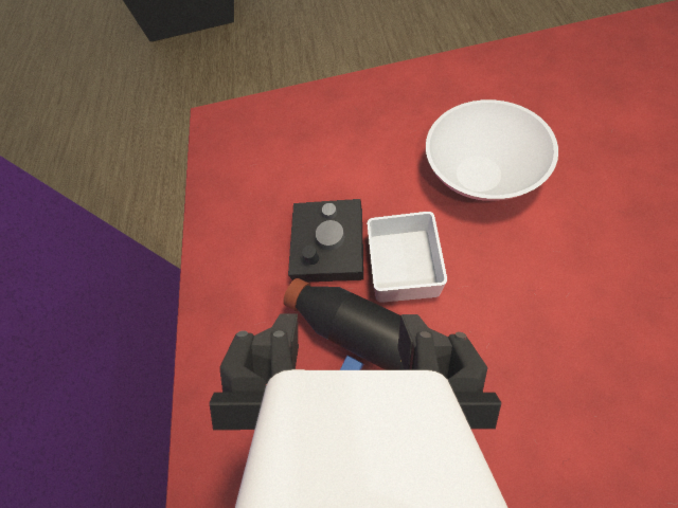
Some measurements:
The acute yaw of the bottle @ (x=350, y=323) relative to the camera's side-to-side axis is 28°.
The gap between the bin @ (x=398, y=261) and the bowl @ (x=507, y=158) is 3.1 centimetres.
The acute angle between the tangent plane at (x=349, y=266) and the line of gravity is 89°.
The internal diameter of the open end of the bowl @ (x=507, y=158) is 11.8 centimetres.
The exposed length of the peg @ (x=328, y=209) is 0.9 centimetres.
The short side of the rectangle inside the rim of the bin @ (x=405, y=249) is 6.1 centimetres.
